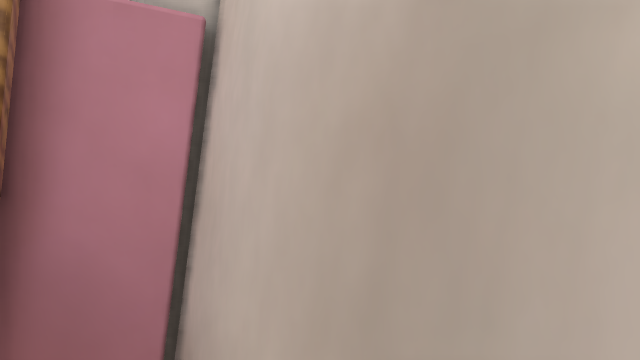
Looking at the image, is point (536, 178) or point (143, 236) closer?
point (536, 178)

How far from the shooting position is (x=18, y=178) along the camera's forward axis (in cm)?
88.8

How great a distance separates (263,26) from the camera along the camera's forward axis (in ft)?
2.11

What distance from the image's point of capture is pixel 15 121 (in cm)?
87.6

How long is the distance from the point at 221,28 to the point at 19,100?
0.35m

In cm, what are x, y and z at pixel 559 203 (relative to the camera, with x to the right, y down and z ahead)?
(8.3, 0.8, 18.6)

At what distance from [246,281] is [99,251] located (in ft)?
1.55

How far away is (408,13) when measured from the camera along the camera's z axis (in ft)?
1.00

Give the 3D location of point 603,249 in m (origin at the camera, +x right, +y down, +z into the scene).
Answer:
(0.089, 0.022, 0.167)

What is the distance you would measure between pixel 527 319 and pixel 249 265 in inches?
16.51

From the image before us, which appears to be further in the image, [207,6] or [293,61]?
[207,6]

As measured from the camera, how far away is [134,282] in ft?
3.19

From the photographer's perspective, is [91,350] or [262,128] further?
[91,350]

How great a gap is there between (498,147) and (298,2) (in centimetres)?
34.8

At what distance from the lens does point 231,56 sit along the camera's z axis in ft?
2.72

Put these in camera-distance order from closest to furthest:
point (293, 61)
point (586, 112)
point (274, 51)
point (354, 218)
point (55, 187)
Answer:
point (586, 112), point (354, 218), point (293, 61), point (274, 51), point (55, 187)

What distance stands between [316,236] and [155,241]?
651mm

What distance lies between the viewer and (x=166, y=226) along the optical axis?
3.213 feet

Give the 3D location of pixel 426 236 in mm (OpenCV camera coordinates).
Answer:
(52, 28, 262)

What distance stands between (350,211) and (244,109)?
1.255 feet

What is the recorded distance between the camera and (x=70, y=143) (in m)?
0.91

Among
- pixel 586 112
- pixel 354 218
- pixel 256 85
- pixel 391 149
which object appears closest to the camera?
pixel 586 112

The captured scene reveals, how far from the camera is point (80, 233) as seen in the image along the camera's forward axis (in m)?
0.93
